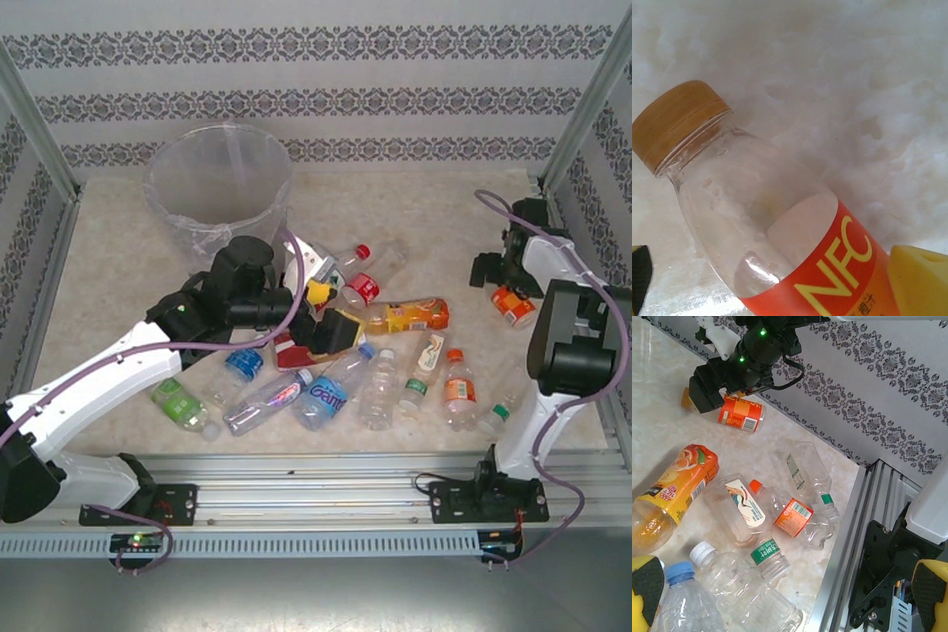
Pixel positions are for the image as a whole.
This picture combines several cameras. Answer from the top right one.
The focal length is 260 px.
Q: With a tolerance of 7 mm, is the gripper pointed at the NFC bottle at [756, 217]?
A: No.
